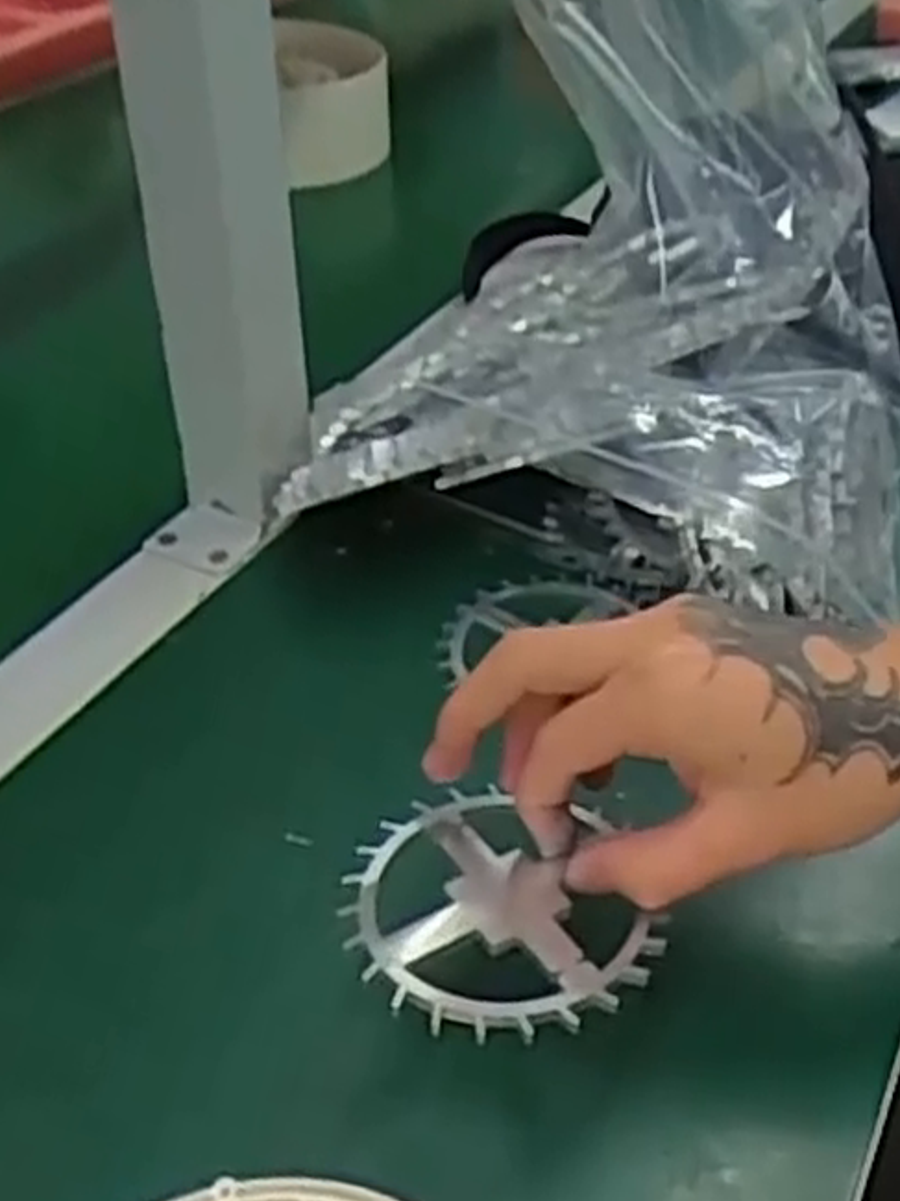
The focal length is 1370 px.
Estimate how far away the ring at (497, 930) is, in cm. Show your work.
Opposite edges: (380, 824), (613, 1011)
Real size ≈ 8.1 cm
Size in pixels = √((613 − 380)² + (1011 − 824)²) = 299 px
Distance from the camera = focal length × real size ÷ size in pixels = 1370 × 8.1 ÷ 299 = 37.1 cm
